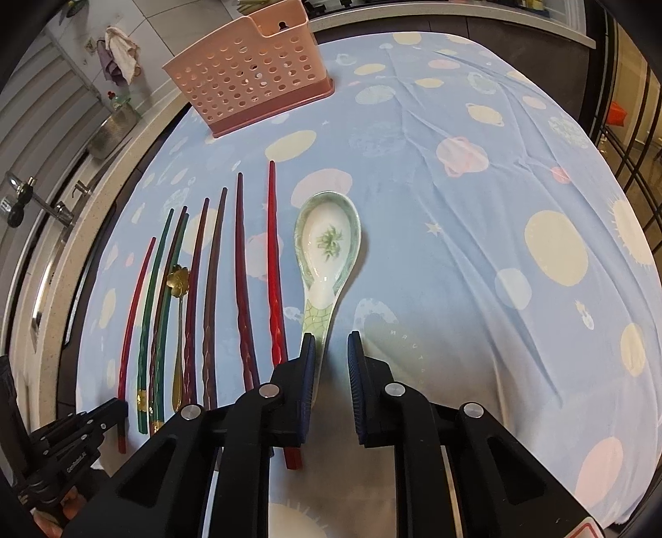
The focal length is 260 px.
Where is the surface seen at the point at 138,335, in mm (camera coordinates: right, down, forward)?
(-182, 54, 186)

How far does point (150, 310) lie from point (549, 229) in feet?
1.047

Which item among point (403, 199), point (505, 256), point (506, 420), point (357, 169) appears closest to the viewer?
point (506, 420)

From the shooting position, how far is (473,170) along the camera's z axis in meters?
0.149

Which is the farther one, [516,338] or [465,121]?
[465,121]

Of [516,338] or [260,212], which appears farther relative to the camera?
[260,212]

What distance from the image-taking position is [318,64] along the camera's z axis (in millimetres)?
221

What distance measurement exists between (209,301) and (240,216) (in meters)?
0.074

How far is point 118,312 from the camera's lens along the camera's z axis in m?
0.214

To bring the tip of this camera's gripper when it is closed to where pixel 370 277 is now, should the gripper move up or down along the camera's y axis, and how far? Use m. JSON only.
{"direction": "up", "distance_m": 0.037}

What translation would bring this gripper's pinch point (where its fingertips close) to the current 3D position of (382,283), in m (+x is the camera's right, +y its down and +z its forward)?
(0.026, -0.034, 0.008)

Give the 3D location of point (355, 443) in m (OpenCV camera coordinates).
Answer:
(0.011, 0.080, 0.106)

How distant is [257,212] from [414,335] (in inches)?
5.79

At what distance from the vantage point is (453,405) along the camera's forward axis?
0.100 meters

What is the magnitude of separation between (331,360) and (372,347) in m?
0.022

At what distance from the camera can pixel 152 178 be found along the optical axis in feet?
1.074

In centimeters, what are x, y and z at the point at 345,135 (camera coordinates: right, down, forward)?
(1.2, -12.6, 20.3)

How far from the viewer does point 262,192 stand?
0.664 feet

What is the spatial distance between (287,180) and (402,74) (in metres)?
0.218

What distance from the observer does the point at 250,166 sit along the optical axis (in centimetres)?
22.9

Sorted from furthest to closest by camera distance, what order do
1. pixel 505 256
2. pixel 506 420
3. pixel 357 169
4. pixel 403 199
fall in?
pixel 357 169 > pixel 403 199 > pixel 505 256 > pixel 506 420

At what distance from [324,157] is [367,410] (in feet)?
0.626

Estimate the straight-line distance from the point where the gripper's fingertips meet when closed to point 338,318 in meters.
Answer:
0.017

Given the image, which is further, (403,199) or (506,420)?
(403,199)

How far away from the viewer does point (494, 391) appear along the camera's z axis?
95 millimetres

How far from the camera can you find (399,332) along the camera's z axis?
12.4 cm

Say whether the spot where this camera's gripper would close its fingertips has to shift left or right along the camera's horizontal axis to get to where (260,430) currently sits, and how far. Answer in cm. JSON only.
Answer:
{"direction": "left", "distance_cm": 2.0}
